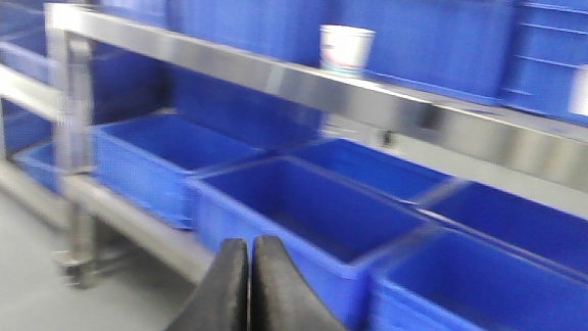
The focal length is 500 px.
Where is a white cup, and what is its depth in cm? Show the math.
Position in the image: (346, 45)
Edge pixels: (339, 72), (348, 26)
Apparent size = √((348 - 339)² + (72 - 26)²) = 47 px
True size ≈ 8.0 cm
Depth = focal length · true size / apparent size = 500 · 8.0 / 47 = 85.1 cm
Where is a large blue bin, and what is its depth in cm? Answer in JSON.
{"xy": [335, 227], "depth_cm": 130.8}
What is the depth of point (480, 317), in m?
1.02
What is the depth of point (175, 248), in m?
1.23
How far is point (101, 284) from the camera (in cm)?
164.9
